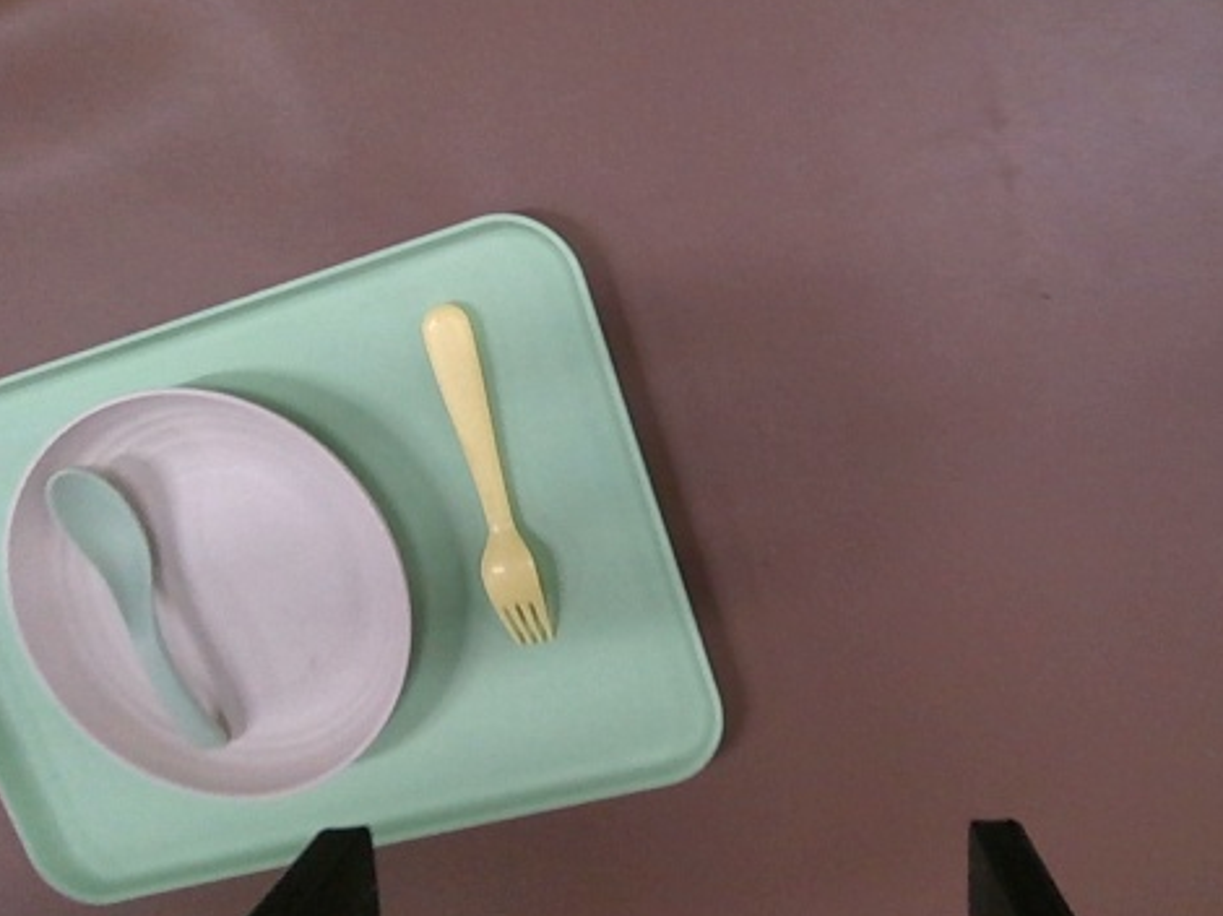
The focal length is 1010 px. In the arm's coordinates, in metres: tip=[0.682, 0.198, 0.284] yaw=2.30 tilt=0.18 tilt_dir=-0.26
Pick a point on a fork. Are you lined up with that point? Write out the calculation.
Fork: pixel (511, 576)
Where the gripper would land: (804, 469)
Error right in the picture ≈ -0.133 m
Error up in the picture ≈ -0.050 m
Picture right, in the arm's axes = (cos(yaw), sin(yaw)) = (cos(2.30), sin(2.30)) = (-0.666, 0.746)
Picture up, in the arm's axes = (-sin(yaw), cos(yaw)) = (-0.746, -0.666)
Move = error right × picture right + error up × picture up = -0.133 × (-0.666, 0.746) + (-0.050) × (-0.746, -0.666) = (0.126, -0.066) m
New position = tip + move = (0.682, 0.198) + (0.126, -0.066) = (0.808, 0.132) m
Length of the move = √(0.126² + (-0.066)²) = 0.142 m
Lined up (within 0.02 m)? 0.142 ≥ 0.02, so no
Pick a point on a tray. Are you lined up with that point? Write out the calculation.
Tray: pixel (500, 732)
Where the gripper would land: (804, 469)
Error right in the picture ≈ -0.145 m
Error up in the picture ≈ -0.131 m
Picture right, in the arm's axes = (cos(yaw), sin(yaw)) = (cos(2.30), sin(2.30)) = (-0.666, 0.746)
Picture up, in the arm's axes = (-sin(yaw), cos(yaw)) = (-0.746, -0.666)
Move = error right × picture right + error up × picture up = -0.145 × (-0.666, 0.746) + (-0.131) × (-0.746, -0.666) = (0.194, -0.021) m
New position = tip + move = (0.682, 0.198) + (0.194, -0.021) = (0.876, 0.177) m
Length of the move = √(0.194² + (-0.021)²) = 0.195 m
Lined up (within 0.02 m)? 0.195 ≥ 0.02, so no
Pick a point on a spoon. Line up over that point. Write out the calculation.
Spoon: pixel (89, 506)
Where the gripper would land: (804, 469)
Error right in the picture ≈ -0.326 m
Error up in the picture ≈ -0.017 m
Picture right, in the arm's axes = (cos(yaw), sin(yaw)) = (cos(2.30), sin(2.30)) = (-0.666, 0.746)
Picture up, in the arm's axes = (-sin(yaw), cos(yaw)) = (-0.746, -0.666)
Move = error right × picture right + error up × picture up = -0.326 × (-0.666, 0.746) + (-0.017) × (-0.746, -0.666) = (0.230, -0.232) m
New position = tip + move = (0.682, 0.198) + (0.230, -0.232) = (0.912, -0.034) m
Length of the move = √(0.230² + (-0.232)²) = 0.327 m
Lined up already (within 0.02 m)? 0.327 ≥ 0.02, so no
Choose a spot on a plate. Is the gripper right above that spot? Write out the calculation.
Plate: pixel (279, 571)
Where the gripper would land: (804, 469)
Error right in the picture ≈ -0.247 m
Error up in the picture ≈ -0.051 m
Picture right, in the arm's axes = (cos(yaw), sin(yaw)) = (cos(2.30), sin(2.30)) = (-0.666, 0.746)
Picture up, in the arm's axes = (-sin(yaw), cos(yaw)) = (-0.746, -0.666)
Move = error right × picture right + error up × picture up = -0.247 × (-0.666, 0.746) + (-0.051) × (-0.746, -0.666) = (0.203, -0.150) m
New position = tip + move = (0.682, 0.198) + (0.203, -0.150) = (0.885, 0.048) m
Length of the move = √(0.203² + (-0.150)²) = 0.252 m
Lined up (within 0.02 m)? 0.252 ≥ 0.02, so no
